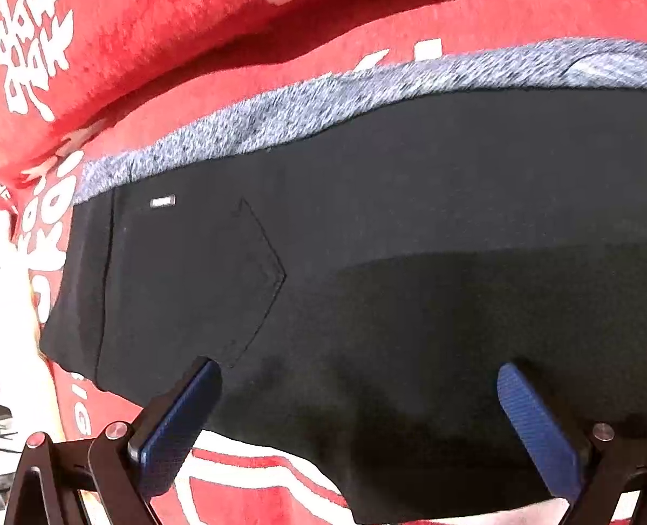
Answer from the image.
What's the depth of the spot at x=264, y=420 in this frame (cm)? 14.9 cm
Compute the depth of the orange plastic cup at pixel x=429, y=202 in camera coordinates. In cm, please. orange plastic cup not visible
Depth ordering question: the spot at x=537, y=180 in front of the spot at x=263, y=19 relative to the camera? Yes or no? yes
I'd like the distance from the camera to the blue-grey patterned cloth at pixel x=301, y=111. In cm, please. 17.9 cm
